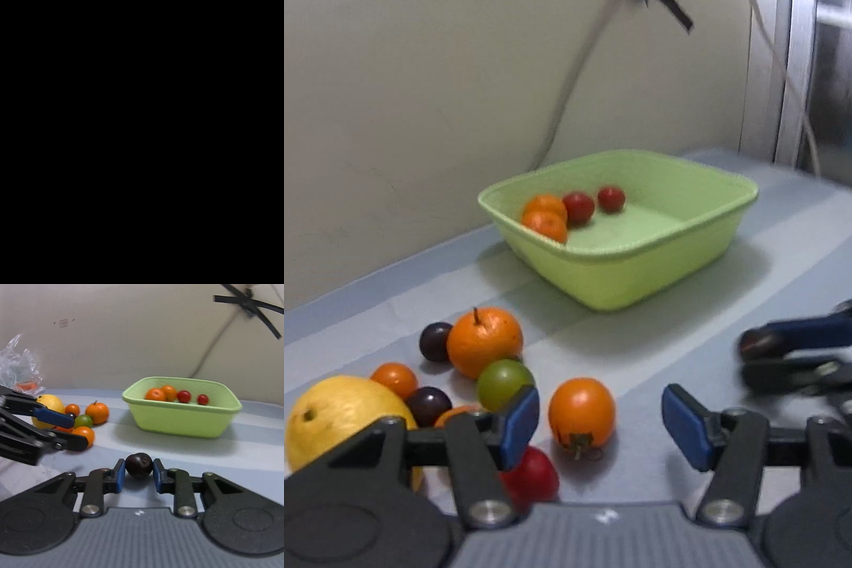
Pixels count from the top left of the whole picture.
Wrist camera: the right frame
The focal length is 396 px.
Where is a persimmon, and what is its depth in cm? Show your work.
Position in the image: (582, 413)
Edge pixels: (548, 422), (616, 412)
Size in the image = √((616 - 548)² + (422 - 412)²) = 69 px
Physical size ≈ 2.9 cm
Depth = focal length · physical size / size in the image = 396 · 2.9 / 69 = 16.6 cm
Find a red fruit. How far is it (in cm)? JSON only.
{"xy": [534, 476], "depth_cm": 13.9}
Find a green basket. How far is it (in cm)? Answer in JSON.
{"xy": [651, 277], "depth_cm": 23.8}
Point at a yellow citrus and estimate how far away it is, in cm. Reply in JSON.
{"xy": [333, 420], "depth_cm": 11.7}
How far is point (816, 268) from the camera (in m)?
0.281
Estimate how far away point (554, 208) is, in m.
0.308
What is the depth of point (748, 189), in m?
0.275
